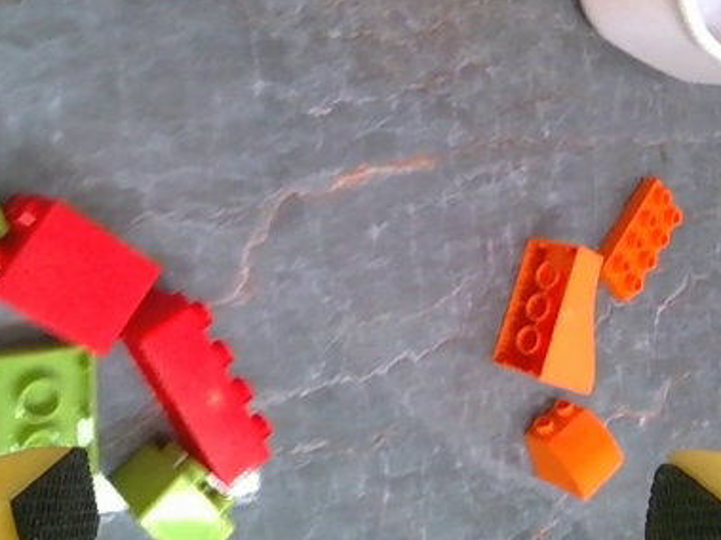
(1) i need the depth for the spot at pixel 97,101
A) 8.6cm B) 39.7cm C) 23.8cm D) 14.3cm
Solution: C)
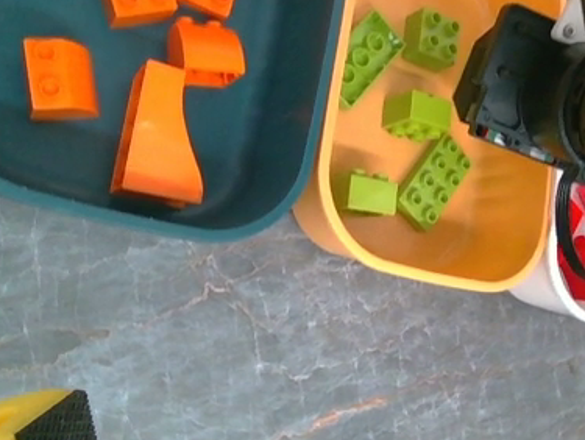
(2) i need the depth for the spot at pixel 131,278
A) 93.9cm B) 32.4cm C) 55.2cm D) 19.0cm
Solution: B)
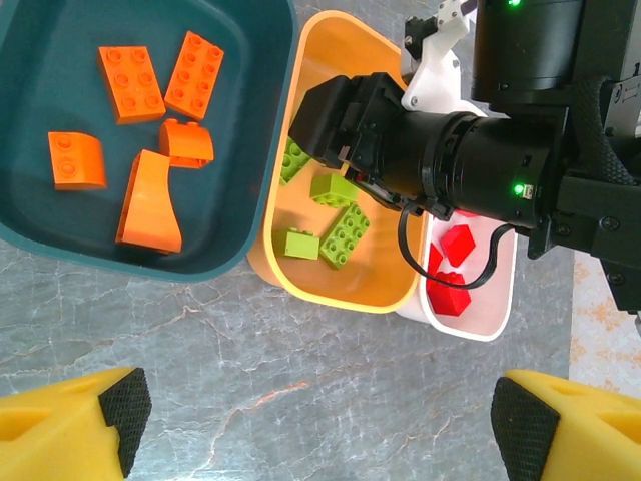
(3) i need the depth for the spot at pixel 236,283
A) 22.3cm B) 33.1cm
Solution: B)
